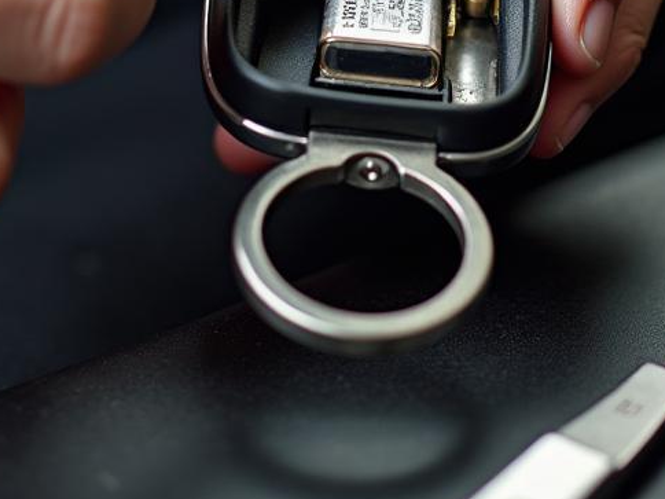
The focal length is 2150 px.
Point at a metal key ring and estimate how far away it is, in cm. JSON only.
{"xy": [362, 175], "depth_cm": 31.0}
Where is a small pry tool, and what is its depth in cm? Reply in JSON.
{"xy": [570, 466], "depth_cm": 27.4}
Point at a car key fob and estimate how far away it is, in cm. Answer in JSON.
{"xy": [385, 30], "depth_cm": 31.7}
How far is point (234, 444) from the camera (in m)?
0.284
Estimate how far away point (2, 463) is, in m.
0.279
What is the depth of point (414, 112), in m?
0.305
